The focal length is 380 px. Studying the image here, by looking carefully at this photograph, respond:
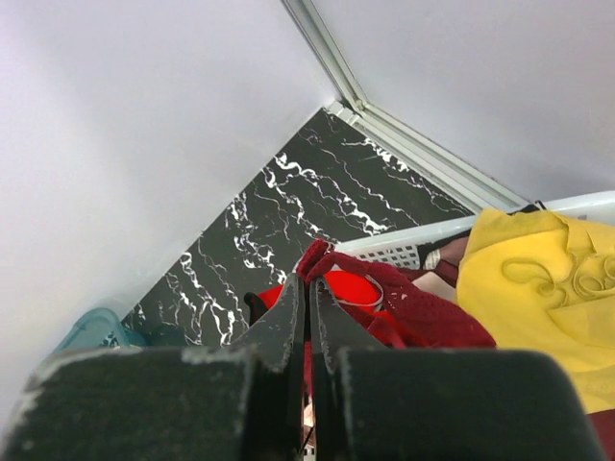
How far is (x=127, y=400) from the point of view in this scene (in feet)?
0.104

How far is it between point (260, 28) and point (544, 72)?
1.296 ft

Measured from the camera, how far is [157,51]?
0.480 metres

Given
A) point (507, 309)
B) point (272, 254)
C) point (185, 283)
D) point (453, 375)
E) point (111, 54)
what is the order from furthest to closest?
point (185, 283), point (272, 254), point (111, 54), point (507, 309), point (453, 375)

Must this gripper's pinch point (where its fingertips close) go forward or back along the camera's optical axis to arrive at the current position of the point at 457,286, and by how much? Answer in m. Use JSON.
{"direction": "forward", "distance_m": 0.172}

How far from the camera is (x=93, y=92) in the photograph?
0.469m

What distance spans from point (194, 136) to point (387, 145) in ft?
0.976

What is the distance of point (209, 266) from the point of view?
2.173 feet

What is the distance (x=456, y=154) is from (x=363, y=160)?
0.136 metres

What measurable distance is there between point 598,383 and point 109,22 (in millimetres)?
589

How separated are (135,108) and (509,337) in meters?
0.515

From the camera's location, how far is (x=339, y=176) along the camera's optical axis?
0.595 meters

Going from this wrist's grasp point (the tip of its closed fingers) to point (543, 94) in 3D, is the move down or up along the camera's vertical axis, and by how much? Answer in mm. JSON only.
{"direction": "up", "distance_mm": 132}

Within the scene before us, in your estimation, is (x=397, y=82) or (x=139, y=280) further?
(x=139, y=280)

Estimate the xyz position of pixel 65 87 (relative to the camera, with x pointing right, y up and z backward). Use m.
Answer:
(-0.296, 0.177, -0.449)

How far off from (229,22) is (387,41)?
0.224 metres

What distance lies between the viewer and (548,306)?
31.3 centimetres

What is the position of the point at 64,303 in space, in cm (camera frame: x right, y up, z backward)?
(-41.6, -11.6, -62.9)

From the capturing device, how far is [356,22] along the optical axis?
1.483 ft

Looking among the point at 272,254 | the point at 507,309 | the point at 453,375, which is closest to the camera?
the point at 453,375

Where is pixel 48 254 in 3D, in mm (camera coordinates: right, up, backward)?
(-397, -31, -562)

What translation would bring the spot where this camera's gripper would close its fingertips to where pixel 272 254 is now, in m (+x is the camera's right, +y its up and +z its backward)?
(-0.060, -0.013, -0.452)

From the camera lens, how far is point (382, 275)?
162mm

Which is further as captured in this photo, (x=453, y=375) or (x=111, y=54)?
(x=111, y=54)

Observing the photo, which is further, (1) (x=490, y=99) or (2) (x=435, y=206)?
(2) (x=435, y=206)

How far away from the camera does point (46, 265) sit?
570mm

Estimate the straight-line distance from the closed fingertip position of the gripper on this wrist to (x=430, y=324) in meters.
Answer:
0.059
